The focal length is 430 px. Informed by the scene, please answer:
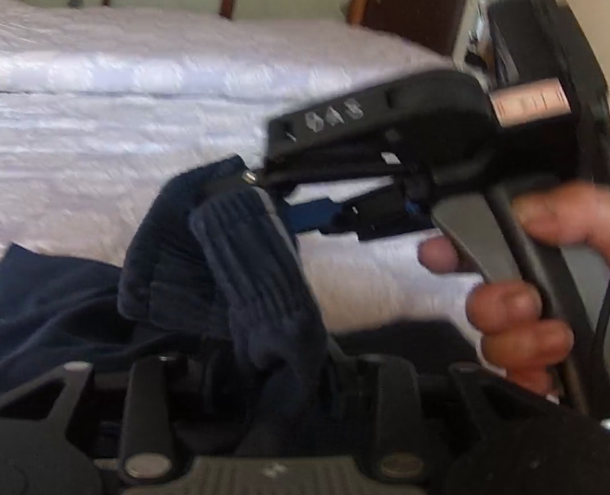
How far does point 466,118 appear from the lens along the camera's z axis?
12.1 centimetres

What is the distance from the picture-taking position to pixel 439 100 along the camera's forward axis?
11.7cm

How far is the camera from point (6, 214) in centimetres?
39.1

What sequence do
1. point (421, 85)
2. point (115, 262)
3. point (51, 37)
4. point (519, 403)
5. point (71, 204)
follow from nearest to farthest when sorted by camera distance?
point (519, 403), point (421, 85), point (115, 262), point (71, 204), point (51, 37)

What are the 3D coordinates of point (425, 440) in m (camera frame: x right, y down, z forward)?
(0.021, 0.033, 0.067)

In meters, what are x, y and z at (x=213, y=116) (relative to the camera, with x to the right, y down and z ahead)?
(-0.171, -0.249, 0.778)

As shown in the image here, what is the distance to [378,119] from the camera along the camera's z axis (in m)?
0.12

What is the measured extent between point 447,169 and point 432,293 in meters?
0.33

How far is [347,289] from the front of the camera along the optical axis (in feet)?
1.40

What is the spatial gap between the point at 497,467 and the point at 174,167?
57.4 centimetres

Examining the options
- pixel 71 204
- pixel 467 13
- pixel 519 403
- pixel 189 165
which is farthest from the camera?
pixel 467 13

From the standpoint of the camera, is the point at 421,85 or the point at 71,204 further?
the point at 71,204

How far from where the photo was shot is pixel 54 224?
403mm

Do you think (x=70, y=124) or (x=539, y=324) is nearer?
(x=539, y=324)

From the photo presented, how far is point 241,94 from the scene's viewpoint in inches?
33.49

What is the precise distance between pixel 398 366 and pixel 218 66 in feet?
2.83

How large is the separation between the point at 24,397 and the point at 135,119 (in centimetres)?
71.4

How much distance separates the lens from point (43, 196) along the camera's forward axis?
0.44 m

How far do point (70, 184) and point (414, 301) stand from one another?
431 mm

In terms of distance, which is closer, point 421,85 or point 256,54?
point 421,85

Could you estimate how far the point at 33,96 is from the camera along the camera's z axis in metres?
0.71

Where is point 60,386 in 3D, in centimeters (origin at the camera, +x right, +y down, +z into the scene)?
(-5.2, 3.0, 7.8)

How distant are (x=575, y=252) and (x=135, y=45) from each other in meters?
1.03
